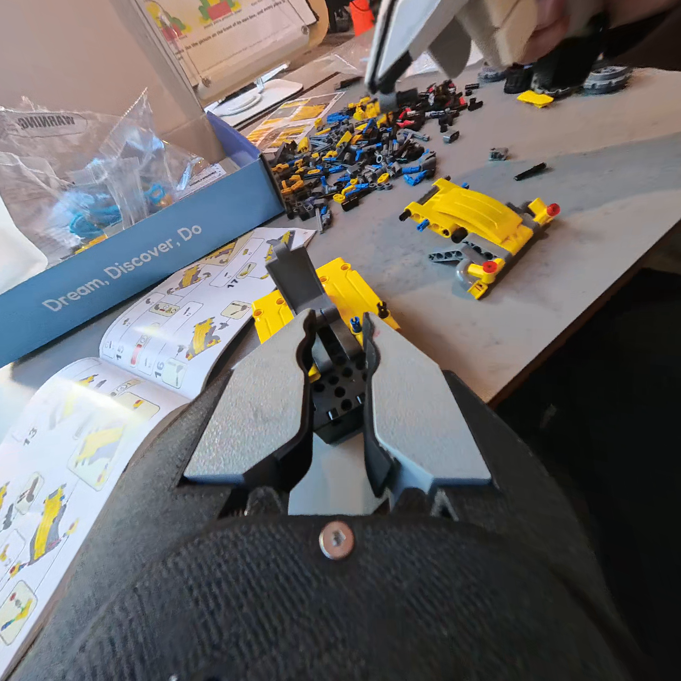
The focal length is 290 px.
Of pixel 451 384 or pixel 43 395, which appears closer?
pixel 451 384

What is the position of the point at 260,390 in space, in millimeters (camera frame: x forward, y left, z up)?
(86, 24, -15)

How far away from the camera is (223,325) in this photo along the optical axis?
217 millimetres

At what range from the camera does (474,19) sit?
0.410ft

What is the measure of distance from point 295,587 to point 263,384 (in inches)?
2.10

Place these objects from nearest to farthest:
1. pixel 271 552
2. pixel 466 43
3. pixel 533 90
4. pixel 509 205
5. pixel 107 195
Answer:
pixel 271 552 → pixel 466 43 → pixel 509 205 → pixel 107 195 → pixel 533 90

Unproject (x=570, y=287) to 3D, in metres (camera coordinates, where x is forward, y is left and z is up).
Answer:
(0.171, -0.138, 0.032)

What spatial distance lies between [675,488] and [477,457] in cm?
25.7

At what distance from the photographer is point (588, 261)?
0.178 metres

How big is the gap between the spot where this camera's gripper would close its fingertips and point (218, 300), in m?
0.136

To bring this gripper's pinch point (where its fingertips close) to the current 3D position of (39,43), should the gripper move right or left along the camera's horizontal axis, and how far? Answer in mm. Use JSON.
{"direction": "left", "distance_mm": 358}

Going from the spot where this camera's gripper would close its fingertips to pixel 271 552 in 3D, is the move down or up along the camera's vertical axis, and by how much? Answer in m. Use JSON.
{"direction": "down", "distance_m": 0.051}

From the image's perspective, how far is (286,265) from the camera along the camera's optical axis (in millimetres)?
155

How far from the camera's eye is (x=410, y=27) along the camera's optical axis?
11.5 centimetres

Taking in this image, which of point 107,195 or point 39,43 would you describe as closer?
point 107,195

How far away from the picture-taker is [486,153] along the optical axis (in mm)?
271

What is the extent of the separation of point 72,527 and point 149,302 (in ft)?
0.567

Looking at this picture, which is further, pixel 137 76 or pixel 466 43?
pixel 137 76

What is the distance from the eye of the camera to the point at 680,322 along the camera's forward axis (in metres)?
0.240

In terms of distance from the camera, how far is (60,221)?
0.223 m

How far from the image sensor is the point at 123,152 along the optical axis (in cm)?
22.4

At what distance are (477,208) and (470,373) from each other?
10.9 centimetres

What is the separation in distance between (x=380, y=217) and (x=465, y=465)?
0.239 m

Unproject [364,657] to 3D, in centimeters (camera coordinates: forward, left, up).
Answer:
(3.8, -0.3, -4.2)

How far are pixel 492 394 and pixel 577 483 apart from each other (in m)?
0.169

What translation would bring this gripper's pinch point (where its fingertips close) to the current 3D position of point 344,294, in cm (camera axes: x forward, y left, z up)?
(1.9, -0.3, 1.2)

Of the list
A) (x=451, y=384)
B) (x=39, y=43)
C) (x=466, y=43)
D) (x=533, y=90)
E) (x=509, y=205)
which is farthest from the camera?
(x=39, y=43)
